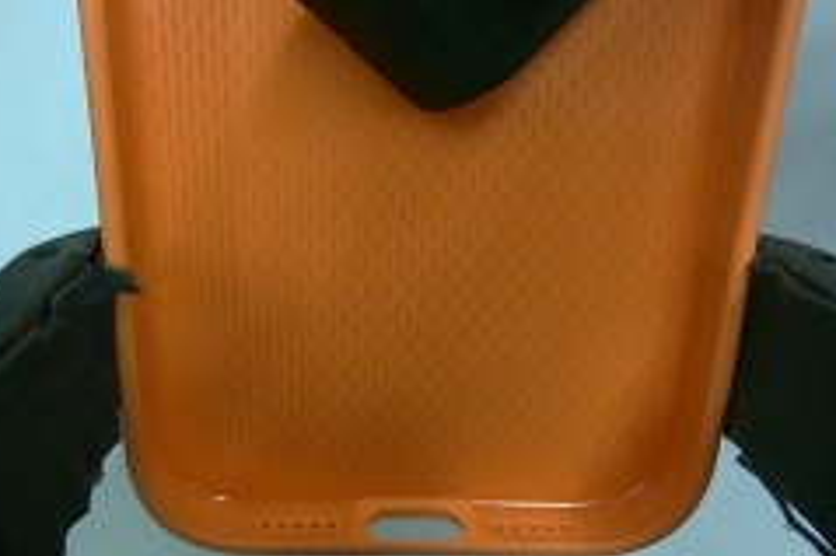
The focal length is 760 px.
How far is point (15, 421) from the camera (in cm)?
6.3
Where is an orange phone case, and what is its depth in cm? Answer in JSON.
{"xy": [428, 326], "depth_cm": 9.0}
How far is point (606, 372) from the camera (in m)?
0.089
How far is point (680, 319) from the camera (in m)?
0.088
